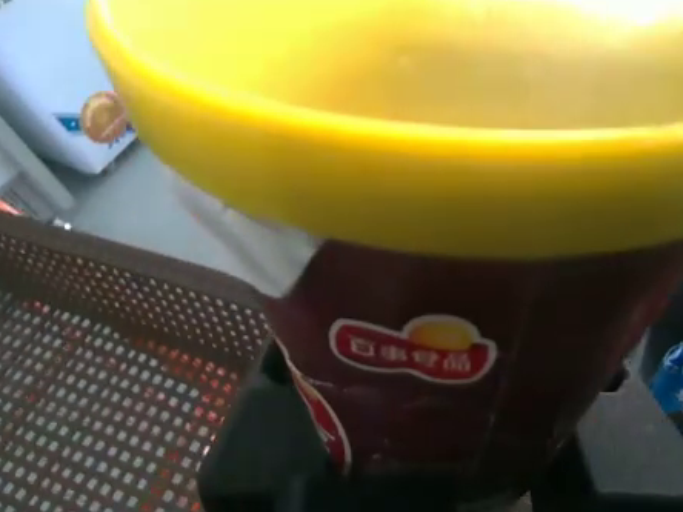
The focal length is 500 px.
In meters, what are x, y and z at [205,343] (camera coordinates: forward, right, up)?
(0.342, -0.088, -0.058)

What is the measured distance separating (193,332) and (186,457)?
3.03 inches

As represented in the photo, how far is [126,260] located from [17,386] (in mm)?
133

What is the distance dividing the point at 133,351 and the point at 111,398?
0.04 m

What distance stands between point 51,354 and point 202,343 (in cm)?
11.9

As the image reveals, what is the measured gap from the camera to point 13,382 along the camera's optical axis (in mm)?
369

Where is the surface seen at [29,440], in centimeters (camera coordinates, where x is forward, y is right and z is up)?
(34.4, -20.0, -12.0)

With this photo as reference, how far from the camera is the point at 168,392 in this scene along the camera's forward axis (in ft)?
1.14

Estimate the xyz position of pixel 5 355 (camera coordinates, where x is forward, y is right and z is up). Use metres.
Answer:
(0.383, -0.238, -0.072)

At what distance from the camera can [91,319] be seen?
1.264 feet

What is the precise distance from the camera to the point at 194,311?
0.32m

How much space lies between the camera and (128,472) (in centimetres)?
32.3

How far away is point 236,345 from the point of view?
0.33 meters

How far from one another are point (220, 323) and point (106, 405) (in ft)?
0.34

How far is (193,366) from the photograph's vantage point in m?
0.36

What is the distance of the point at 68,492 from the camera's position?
0.32 meters

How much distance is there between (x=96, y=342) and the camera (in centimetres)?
37.9
